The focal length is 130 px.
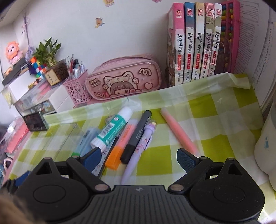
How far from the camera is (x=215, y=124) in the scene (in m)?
0.213

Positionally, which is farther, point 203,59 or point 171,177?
point 203,59

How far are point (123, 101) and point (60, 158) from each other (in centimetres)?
21.4

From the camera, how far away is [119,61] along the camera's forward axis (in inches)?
12.64

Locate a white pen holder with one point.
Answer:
[267, 148]

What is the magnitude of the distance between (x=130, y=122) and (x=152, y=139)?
6.0 centimetres

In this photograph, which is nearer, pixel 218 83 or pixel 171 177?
pixel 171 177

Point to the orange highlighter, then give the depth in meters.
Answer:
(119,151), 0.214 meters

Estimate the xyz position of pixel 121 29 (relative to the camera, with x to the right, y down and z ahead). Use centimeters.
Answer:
(-5.3, -26.9, 31.2)

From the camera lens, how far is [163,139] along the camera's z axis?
8.88 inches

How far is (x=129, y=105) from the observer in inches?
12.73

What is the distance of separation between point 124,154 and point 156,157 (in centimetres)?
5.3

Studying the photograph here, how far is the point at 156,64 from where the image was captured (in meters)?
0.309

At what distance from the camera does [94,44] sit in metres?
0.345

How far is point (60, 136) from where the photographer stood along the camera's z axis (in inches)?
12.52

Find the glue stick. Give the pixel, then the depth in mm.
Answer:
(112, 129), 237 mm

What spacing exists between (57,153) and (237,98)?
1.426ft

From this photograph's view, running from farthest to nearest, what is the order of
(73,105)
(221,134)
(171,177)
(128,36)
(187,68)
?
(73,105) > (128,36) > (187,68) > (221,134) > (171,177)

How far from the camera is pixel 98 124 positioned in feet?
1.018

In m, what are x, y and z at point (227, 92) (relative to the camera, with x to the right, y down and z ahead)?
(0.191, -0.060, 0.223)
